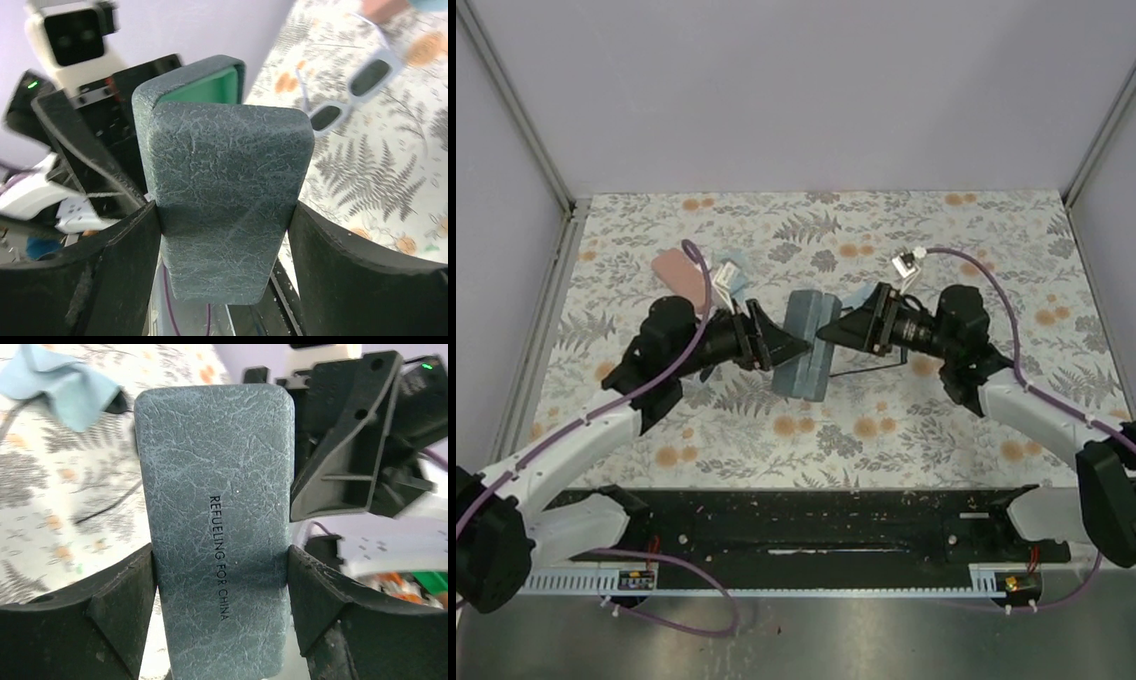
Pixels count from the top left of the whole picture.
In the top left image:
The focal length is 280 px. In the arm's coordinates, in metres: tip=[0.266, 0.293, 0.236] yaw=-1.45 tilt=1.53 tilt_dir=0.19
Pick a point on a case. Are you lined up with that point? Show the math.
Case: at (224, 182)
Going straight down, the gripper lands at: (442, 264)
Error right in the picture ≈ 0.031 m (measured in the arm's xy plane; from this camera angle, the point appears left of the landing spot)
Error up in the picture ≈ -0.008 m (measured in the arm's xy plane; from this camera angle, the point appears above the landing spot)
Picture right, in the arm's axes = (cos(yaw), sin(yaw)) = (cos(-1.45), sin(-1.45)) = (0.121, -0.993)
Picture up, in the arm's axes = (-sin(yaw), cos(yaw)) = (0.993, 0.121)
Move = error right × picture right + error up × picture up = 0.031 × (0.121, -0.993) + (-0.008) × (0.993, 0.121) = (-0.004, -0.032) m
Goal = tip + move = (0.266, 0.293) + (-0.004, -0.032) = (0.262, 0.261) m
Length of the move = √((-0.004)² + (-0.032)²) = 0.032 m
Lined up (within 0.02 m)? 0.032 ≥ 0.02, so no
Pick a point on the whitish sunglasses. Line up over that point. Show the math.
Whitish sunglasses: at (354, 80)
Going straight down, the gripper lands at: (442, 264)
Error right in the picture ≈ 0.012 m (measured in the arm's xy plane; from this camera angle, the point appears left of the landing spot)
Error up in the picture ≈ 0.218 m
Picture right, in the arm's axes = (cos(yaw), sin(yaw)) = (cos(-1.45), sin(-1.45)) = (0.121, -0.993)
Picture up, in the arm's axes = (-sin(yaw), cos(yaw)) = (0.993, 0.121)
Move = error right × picture right + error up × picture up = 0.012 × (0.121, -0.993) + 0.218 × (0.993, 0.121) = (0.218, 0.014) m
Goal = tip + move = (0.266, 0.293) + (0.218, 0.014) = (0.484, 0.307) m
Length of the move = √(0.218² + 0.014²) = 0.218 m
Lined up before the move (within 0.02 m)? 0.218 ≥ 0.02, so no
